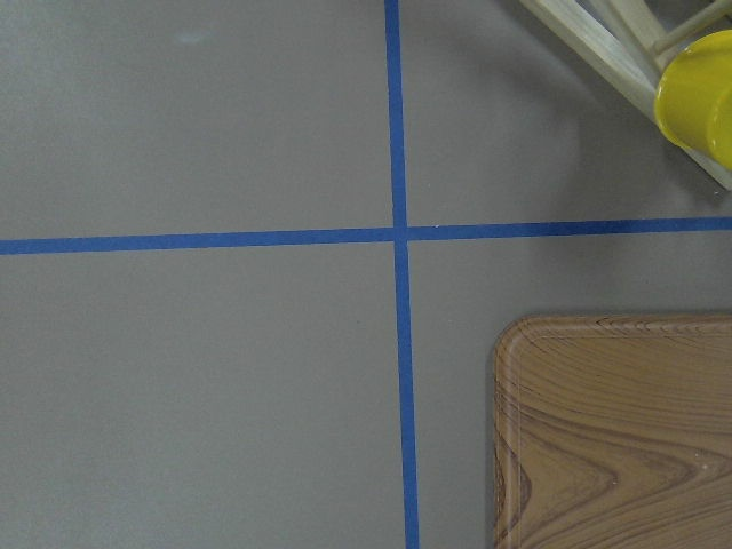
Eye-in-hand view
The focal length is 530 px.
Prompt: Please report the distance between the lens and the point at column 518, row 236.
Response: 389 millimetres

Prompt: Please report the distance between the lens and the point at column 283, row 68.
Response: 376 millimetres

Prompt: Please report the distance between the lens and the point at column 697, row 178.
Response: 397 millimetres

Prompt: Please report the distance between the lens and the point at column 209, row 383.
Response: 378 millimetres

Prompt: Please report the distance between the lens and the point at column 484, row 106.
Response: 386 millimetres

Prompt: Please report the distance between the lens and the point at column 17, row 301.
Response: 369 millimetres

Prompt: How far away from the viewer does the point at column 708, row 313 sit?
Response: 398 millimetres

